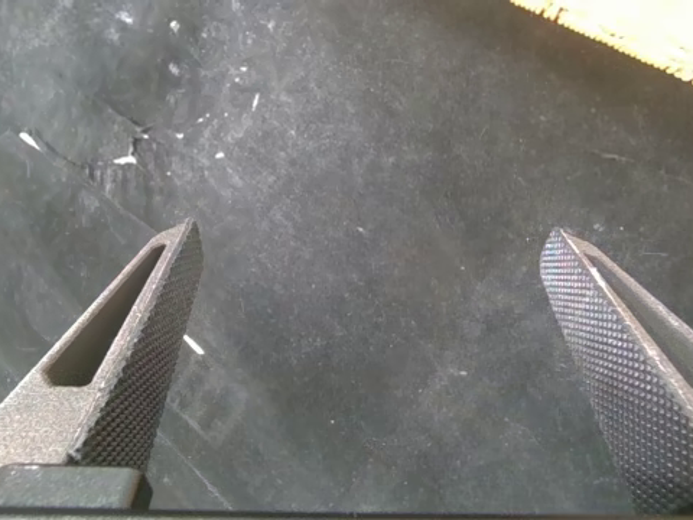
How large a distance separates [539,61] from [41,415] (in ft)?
0.830

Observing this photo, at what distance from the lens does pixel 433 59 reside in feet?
0.841

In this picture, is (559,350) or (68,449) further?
(559,350)

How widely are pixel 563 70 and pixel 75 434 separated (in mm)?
252

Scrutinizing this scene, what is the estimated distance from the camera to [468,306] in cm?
24.7

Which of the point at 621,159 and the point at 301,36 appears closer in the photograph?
the point at 621,159

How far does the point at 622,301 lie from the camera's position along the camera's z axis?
0.094 meters

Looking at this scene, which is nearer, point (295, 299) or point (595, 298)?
point (595, 298)

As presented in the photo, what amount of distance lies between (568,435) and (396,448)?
3.45 inches

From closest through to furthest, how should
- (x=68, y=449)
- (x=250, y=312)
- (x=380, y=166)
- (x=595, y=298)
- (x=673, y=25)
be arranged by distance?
(x=68, y=449) < (x=595, y=298) < (x=673, y=25) < (x=380, y=166) < (x=250, y=312)

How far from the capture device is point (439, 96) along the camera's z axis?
0.255 meters

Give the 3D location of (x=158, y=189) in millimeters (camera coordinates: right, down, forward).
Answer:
(-128, -48, 316)

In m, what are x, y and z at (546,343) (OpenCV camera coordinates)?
(0.099, 0.041, 0.234)

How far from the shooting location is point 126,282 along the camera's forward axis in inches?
4.15

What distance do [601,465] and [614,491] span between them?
0.013 m

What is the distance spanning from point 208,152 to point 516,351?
0.220m

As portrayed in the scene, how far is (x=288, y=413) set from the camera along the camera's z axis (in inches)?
11.02

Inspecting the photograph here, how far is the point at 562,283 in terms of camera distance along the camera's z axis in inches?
4.49

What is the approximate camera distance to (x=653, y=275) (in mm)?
219

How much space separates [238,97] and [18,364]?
269 mm

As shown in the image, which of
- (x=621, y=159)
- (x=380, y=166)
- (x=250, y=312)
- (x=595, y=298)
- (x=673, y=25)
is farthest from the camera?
(x=250, y=312)

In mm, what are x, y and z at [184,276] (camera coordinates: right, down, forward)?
(-42, 4, 119)

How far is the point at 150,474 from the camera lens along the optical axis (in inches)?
12.26
